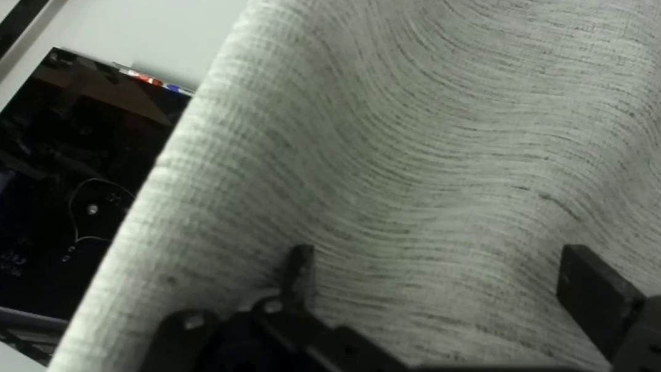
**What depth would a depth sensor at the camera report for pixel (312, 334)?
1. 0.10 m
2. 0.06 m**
1.

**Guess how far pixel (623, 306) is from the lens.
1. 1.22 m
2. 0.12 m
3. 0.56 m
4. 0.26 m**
2.

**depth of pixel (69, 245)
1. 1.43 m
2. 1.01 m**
1.

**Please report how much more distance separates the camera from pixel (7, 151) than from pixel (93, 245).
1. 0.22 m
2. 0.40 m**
1.

